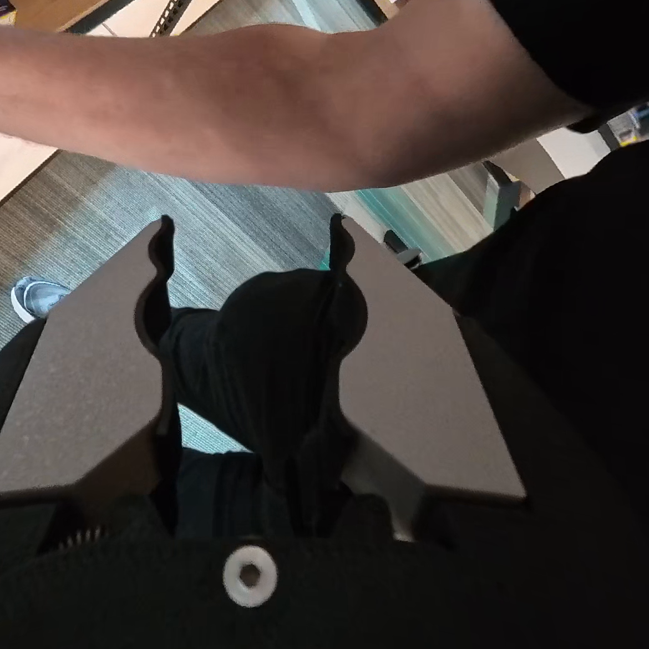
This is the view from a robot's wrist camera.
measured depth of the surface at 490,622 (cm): 5
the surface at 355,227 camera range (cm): 12
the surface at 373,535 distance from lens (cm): 6
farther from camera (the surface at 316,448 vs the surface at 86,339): surface at 316,448
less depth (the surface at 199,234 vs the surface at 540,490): surface at 540,490
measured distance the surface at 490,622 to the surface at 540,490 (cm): 2
